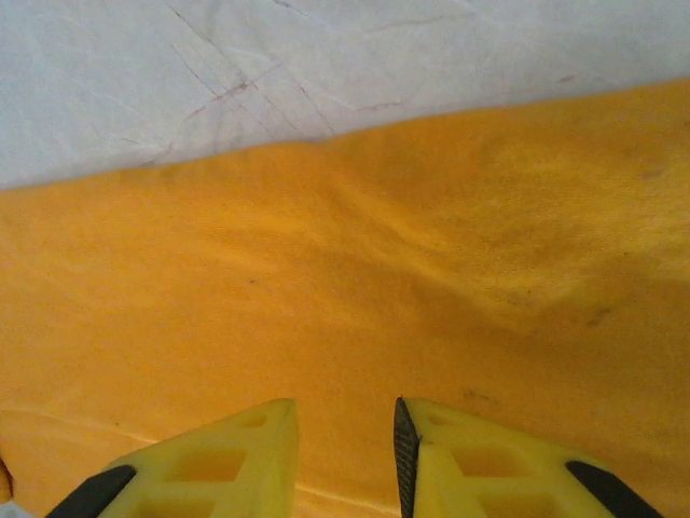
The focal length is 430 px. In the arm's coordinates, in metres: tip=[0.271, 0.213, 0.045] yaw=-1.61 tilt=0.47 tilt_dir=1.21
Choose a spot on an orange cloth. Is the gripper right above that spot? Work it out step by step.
Orange cloth: at (487, 261)
Where the gripper would land: (392, 355)
Offset right in the image ≈ 0.024 m
Offset up in the image ≈ 0.033 m
Image right, in the arm's axes = (cos(yaw), sin(yaw)) = (cos(-1.61), sin(-1.61)) = (-0.039, -0.999)
Image up, in the arm's axes = (-sin(yaw), cos(yaw)) = (0.999, -0.039)
Move = offset right · image right + offset up · image up = 0.024 · (-0.039, -0.999) + 0.033 · (0.999, -0.039) = (0.032, -0.025) m
Target = tip + move = (0.271, 0.213) + (0.032, -0.025) = (0.303, 0.188) m
Length of the move = √(0.032² + (-0.025)²) = 0.041 m
Lined up (within 0.02 m)? 0.041 ≥ 0.02, so no
